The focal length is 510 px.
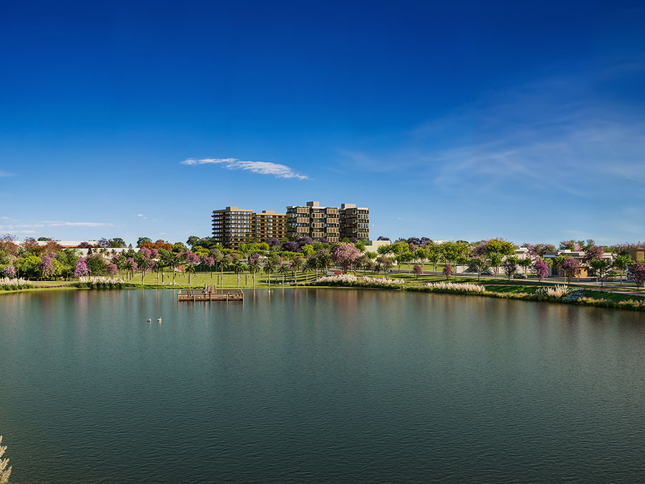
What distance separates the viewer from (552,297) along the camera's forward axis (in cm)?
7863

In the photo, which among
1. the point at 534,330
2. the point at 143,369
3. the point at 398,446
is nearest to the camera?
the point at 398,446

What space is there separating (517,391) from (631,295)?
5259 cm

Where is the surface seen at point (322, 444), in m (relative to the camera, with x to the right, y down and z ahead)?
(-0.01, 8.71, 22.09)

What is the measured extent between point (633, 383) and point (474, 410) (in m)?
12.7

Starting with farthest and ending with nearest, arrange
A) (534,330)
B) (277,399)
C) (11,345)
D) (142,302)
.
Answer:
(142,302) → (534,330) → (11,345) → (277,399)

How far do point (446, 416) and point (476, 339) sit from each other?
2219 cm

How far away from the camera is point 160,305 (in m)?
71.4

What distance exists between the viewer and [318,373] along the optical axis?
33.8m

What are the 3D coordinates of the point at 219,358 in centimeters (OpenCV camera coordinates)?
(-763, 865, 3754)

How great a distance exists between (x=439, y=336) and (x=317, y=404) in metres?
23.1

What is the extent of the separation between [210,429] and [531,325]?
139 ft

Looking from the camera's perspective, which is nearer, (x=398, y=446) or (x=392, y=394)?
(x=398, y=446)

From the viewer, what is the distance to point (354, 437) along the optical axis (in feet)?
75.1

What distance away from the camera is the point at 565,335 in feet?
160

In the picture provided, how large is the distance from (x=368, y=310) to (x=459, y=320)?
13413 mm

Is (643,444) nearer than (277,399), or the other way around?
(643,444)

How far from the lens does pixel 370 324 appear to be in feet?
181

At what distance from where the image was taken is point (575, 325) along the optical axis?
55.6 metres

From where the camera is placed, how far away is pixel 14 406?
25749 millimetres

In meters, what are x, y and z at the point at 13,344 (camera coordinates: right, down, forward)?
(-25.36, 8.43, 40.88)

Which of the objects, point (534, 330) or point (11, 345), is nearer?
point (11, 345)

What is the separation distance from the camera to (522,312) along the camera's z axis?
66785mm
